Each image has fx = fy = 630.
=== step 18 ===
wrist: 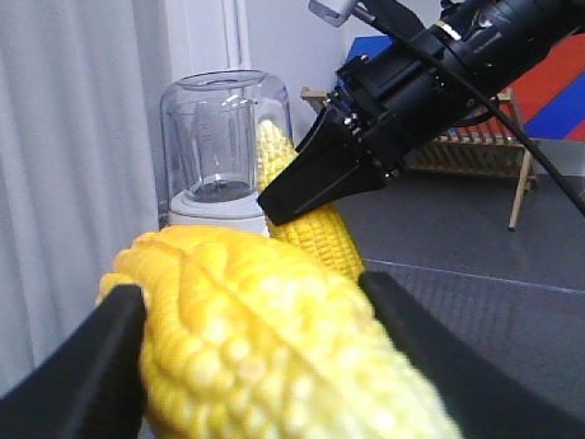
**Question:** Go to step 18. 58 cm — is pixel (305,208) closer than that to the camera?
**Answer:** yes

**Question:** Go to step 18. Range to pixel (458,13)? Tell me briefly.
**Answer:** 37.3 cm, roughly.

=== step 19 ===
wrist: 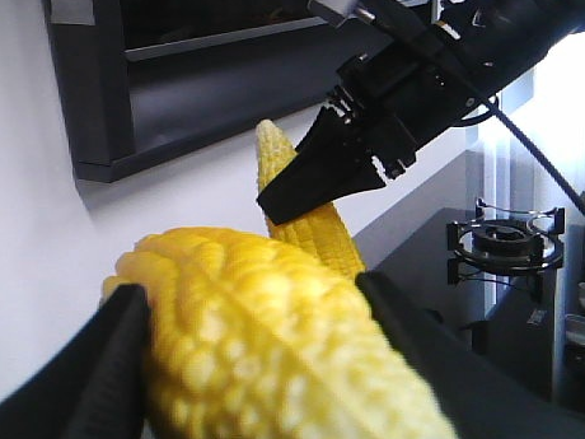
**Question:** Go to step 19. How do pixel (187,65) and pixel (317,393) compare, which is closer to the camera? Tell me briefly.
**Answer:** Pixel (317,393), by the look of it.

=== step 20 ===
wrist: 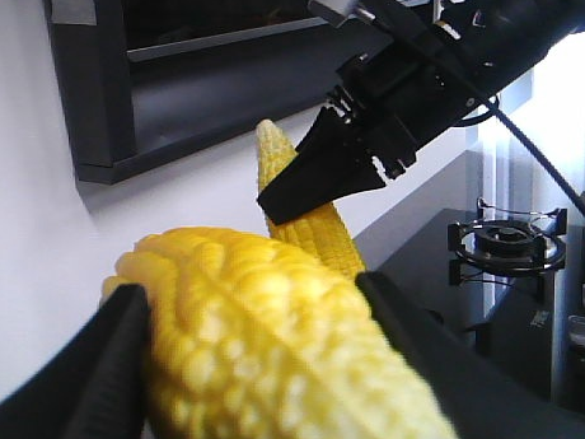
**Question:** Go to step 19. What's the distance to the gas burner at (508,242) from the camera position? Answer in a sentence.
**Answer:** I'd estimate 104.1 cm.

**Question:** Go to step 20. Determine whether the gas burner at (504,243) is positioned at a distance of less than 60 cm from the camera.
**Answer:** no

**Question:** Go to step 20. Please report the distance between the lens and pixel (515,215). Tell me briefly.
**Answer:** Maybe 116.0 cm.

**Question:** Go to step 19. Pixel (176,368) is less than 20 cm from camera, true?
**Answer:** yes

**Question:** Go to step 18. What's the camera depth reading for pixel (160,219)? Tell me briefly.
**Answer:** Close to 111.1 cm.

